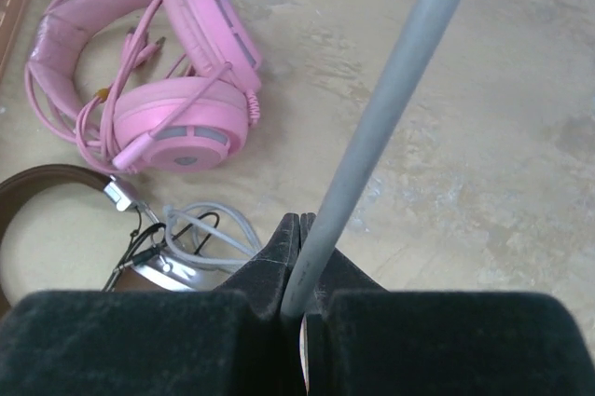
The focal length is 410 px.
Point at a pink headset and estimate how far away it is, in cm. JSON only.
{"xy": [173, 125], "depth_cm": 28.1}
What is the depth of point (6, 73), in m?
0.382
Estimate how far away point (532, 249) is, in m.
0.378
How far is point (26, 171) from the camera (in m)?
0.332
